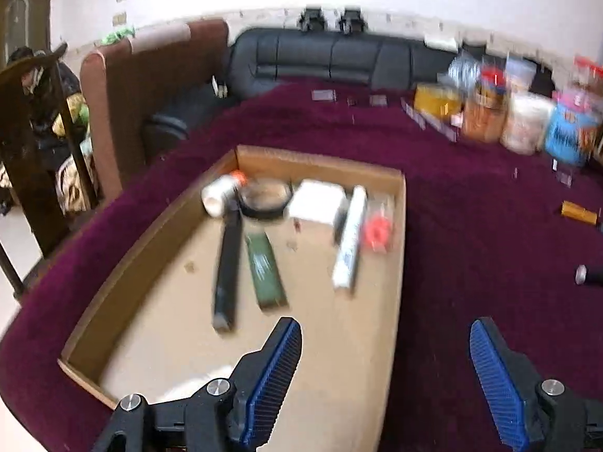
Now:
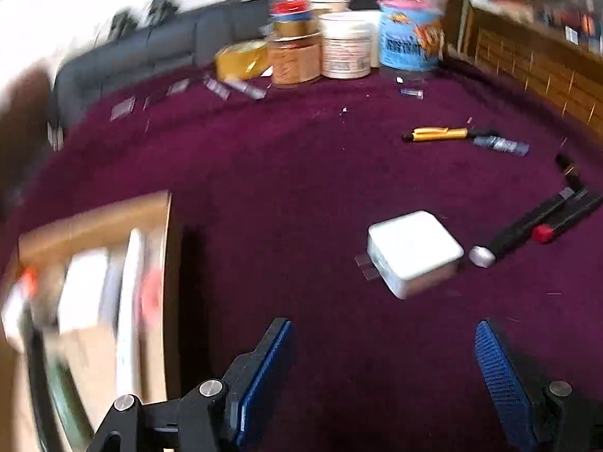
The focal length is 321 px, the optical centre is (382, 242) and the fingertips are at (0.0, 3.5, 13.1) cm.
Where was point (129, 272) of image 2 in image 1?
[355, 209]
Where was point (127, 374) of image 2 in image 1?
[347, 271]
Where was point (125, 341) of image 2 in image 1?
[348, 251]
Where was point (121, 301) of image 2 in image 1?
[346, 224]
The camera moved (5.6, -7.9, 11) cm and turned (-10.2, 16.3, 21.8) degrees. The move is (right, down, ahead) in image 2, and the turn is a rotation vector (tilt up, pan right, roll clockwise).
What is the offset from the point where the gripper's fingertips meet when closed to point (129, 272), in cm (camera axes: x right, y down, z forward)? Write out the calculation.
Same point in image 1: (355, 209)
Lens distortion: too large to triangulate
Depth by eye ≈ 18.7 cm
Right of the camera ≈ -19.2 cm
Down from the camera ≈ 2.3 cm
Offset = (right, down, depth) - fingertips = (-19.2, 2.3, 18.7) - (0.0, 3.5, 13.1) = (-19.2, -1.2, 5.6) cm
Between the fingers? no
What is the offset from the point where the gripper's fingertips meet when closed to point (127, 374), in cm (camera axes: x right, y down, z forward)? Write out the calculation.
Same point in image 1: (347, 271)
Lens distortion: too large to triangulate
Depth by eye ≈ 13.7 cm
Right of the camera ≈ -15.7 cm
Down from the camera ≈ 8.1 cm
Offset = (right, down, depth) - fingertips = (-15.7, 8.1, 13.7) - (0.0, 3.5, 13.1) = (-15.7, 4.6, 0.6) cm
Between the fingers? no
